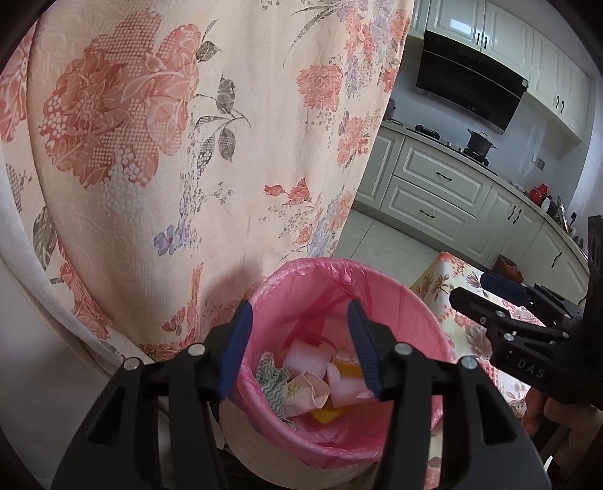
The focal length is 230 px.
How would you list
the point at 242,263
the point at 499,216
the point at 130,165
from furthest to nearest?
the point at 499,216 > the point at 242,263 > the point at 130,165

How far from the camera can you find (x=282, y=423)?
0.140m

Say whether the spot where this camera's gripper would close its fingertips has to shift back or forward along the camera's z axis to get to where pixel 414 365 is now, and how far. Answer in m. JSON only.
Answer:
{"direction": "back", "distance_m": 0.065}

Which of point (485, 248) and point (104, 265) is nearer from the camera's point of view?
point (104, 265)

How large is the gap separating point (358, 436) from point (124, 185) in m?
0.413

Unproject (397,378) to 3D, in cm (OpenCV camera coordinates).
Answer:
(3.2, 4.4, 6.4)

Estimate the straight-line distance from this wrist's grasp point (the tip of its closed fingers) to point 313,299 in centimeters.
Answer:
19.9

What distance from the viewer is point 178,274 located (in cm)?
14.8

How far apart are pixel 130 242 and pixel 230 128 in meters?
0.126

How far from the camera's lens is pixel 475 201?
133.7 cm

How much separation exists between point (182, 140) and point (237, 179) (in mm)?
103

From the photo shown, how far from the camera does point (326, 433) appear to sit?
0.946 ft

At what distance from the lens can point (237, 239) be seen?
0.878 ft

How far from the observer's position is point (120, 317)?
130 mm

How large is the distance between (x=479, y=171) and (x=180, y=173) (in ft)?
5.879

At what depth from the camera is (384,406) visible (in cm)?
26.9

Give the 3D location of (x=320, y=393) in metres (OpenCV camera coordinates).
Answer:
(0.030, 0.216, 0.298)

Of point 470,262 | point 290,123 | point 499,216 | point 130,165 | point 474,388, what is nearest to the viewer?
point 474,388

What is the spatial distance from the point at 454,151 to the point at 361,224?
3.041ft

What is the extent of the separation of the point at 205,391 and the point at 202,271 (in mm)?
184

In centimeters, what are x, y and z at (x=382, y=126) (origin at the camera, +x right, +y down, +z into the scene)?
(59.8, -88.3, 144.7)

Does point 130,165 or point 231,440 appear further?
point 231,440

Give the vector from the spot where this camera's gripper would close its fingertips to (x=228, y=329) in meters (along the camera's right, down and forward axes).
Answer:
(-0.030, -0.001, -0.040)

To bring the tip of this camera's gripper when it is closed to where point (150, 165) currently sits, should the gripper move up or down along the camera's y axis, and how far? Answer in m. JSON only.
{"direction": "up", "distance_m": 0.078}

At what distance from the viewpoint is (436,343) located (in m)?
0.227

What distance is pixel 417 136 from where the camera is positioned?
1.350m

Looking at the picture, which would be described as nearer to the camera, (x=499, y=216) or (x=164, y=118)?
(x=164, y=118)
